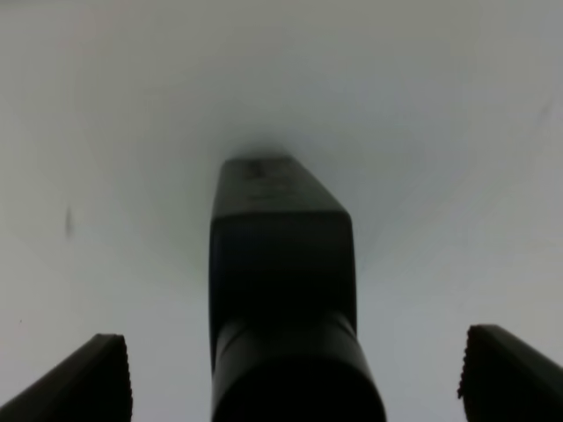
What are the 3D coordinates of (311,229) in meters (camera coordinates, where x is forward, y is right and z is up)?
(0.117, 0.006, -0.003)

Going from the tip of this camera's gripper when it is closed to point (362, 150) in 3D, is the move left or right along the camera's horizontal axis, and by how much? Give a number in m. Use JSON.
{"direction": "right", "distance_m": 0.028}

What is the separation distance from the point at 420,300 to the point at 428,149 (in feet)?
0.22

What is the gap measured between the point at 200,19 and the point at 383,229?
0.369ft

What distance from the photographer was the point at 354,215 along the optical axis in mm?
228

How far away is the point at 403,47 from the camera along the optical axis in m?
0.21

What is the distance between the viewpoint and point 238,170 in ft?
0.61

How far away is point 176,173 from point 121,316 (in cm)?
6.5

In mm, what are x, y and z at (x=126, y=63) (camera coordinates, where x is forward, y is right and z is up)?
(202, -60, 57)

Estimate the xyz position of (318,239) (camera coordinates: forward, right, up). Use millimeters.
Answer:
(116, 7, -6)

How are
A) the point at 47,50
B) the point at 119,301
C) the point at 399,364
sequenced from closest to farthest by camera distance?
the point at 47,50 < the point at 119,301 < the point at 399,364

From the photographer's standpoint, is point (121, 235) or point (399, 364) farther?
point (399, 364)

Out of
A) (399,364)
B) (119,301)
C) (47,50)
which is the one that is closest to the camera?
(47,50)

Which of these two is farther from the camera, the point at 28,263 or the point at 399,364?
the point at 399,364

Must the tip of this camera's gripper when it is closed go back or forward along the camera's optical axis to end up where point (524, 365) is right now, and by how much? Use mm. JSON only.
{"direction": "back", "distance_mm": 26}

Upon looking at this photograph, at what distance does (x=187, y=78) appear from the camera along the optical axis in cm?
20.6

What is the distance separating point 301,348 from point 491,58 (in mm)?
173

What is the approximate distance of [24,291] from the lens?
21.9cm

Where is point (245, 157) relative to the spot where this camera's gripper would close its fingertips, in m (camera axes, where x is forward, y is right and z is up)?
(0.092, -0.020, 0.053)

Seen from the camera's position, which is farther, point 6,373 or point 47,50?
point 6,373

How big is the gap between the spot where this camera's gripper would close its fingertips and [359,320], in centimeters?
12.0

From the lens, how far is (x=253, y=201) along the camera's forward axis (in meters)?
0.13

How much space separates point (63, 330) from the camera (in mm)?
225

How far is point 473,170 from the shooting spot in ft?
0.75

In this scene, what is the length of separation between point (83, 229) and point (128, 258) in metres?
0.02

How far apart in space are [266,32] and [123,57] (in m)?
0.06

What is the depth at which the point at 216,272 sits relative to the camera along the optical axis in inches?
4.68
